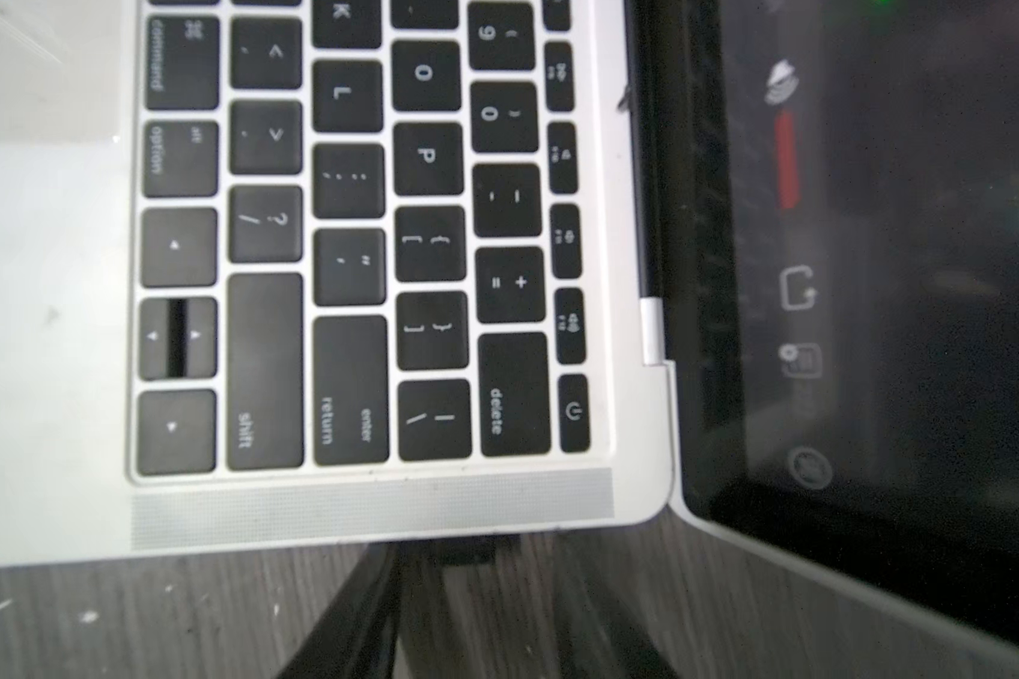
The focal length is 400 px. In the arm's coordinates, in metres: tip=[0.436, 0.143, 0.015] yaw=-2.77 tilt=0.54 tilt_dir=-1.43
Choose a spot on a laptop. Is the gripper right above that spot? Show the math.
Laptop: pixel (394, 249)
Spot straight below the gripper: (486, 551)
Error right in the image ≈ -0.021 m
Error up in the image ≈ 0.064 m
Image right, in the arm's axes = (cos(yaw), sin(yaw)) = (cos(-2.77), sin(-2.77)) = (-0.932, -0.363)
Image up, in the arm's axes = (-sin(yaw), cos(yaw)) = (0.363, -0.932)
Move = error right × image right + error up × image up = -0.021 × (-0.932, -0.363) + 0.064 × (0.363, -0.932) = (0.043, -0.052) m
Goal = tip + move = (0.436, 0.143) + (0.043, -0.052) = (0.479, 0.091) m
Distance to move = √(0.043² + (-0.052)²) = 0.067 m
Lined up (within 0.02 m)? 0.067 ≥ 0.02, so no
